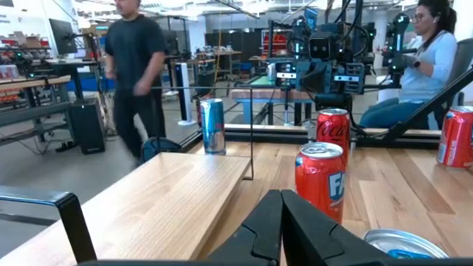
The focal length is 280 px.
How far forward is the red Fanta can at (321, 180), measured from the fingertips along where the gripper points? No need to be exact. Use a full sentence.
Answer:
The approach depth from the fingertips to the red Fanta can at (321, 180) is about 21cm.
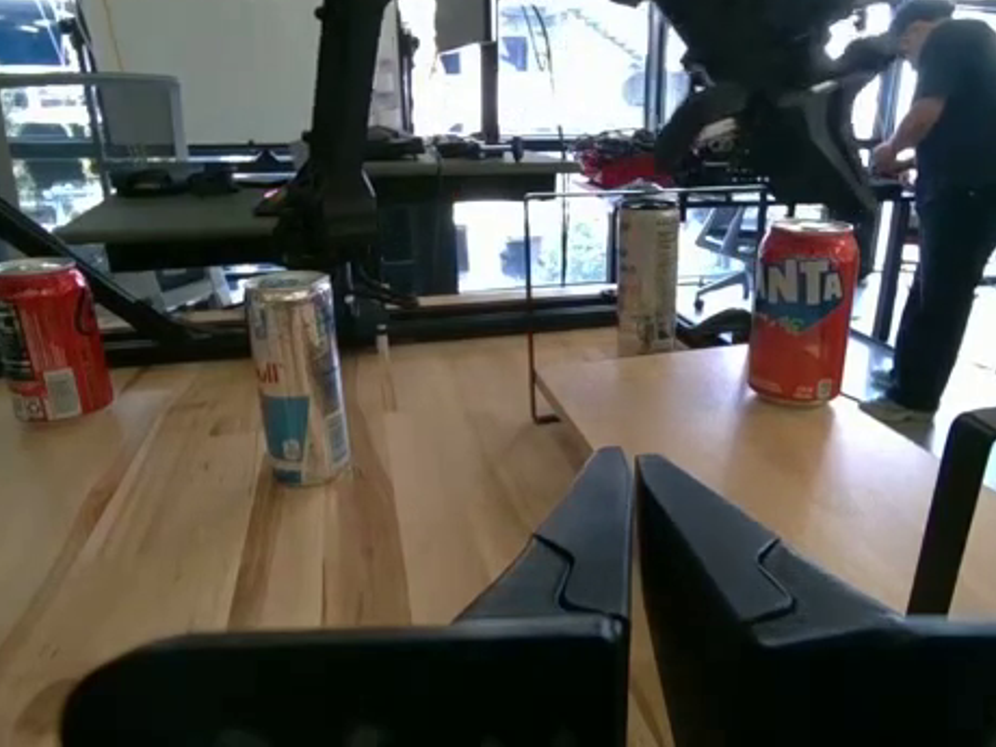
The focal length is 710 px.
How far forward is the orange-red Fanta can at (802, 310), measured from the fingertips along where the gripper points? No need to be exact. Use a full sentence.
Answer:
The approach depth from the fingertips to the orange-red Fanta can at (802, 310) is about 35cm.
